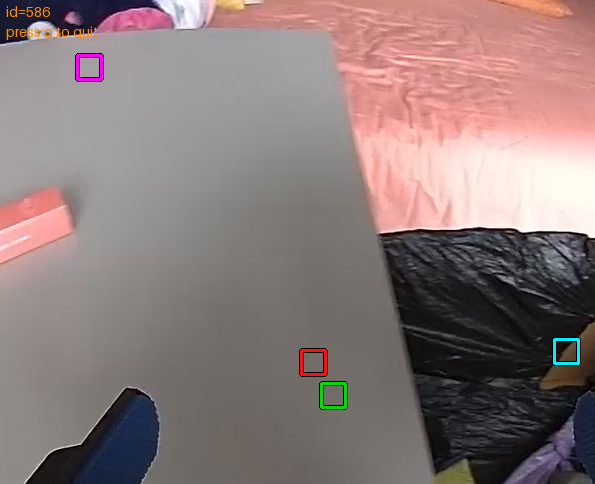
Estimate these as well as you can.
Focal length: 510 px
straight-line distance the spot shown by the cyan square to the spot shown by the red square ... 39 centimetres
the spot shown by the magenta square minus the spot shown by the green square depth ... 18 centimetres
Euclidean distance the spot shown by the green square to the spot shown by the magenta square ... 32 centimetres
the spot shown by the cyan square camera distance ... 47 centimetres
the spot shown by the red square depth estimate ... 20 centimetres
